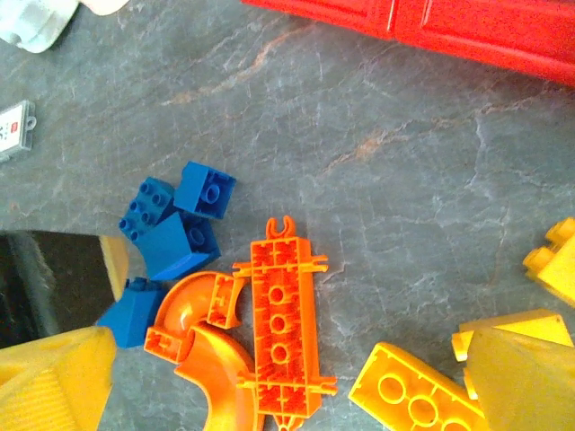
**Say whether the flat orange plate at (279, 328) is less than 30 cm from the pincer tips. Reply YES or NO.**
YES

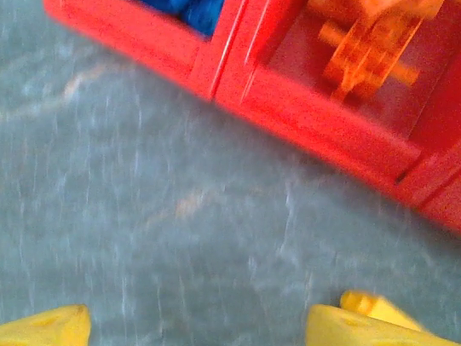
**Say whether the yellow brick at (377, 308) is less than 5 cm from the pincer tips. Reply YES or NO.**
NO

